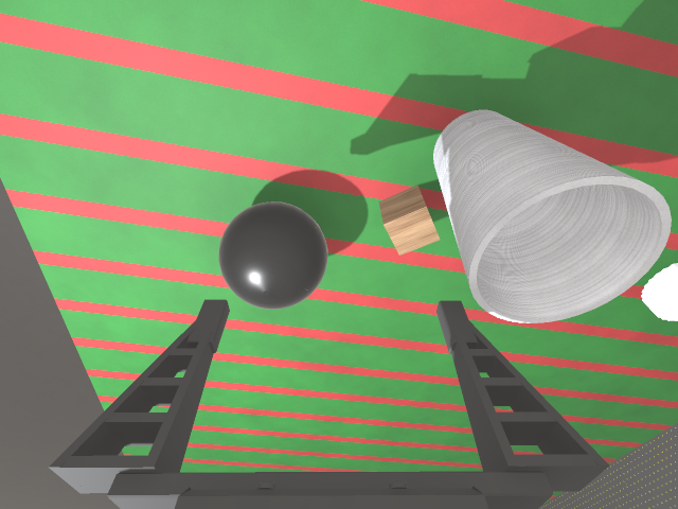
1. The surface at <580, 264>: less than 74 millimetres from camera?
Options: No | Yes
No
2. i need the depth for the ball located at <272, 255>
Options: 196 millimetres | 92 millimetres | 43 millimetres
196 millimetres
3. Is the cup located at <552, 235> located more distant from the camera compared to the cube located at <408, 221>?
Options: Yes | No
No
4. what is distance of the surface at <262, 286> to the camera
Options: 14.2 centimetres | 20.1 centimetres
20.1 centimetres
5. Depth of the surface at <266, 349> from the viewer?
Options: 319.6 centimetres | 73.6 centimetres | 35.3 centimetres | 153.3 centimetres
35.3 centimetres
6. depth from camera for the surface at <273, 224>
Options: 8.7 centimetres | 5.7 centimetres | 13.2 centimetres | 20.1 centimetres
20.1 centimetres
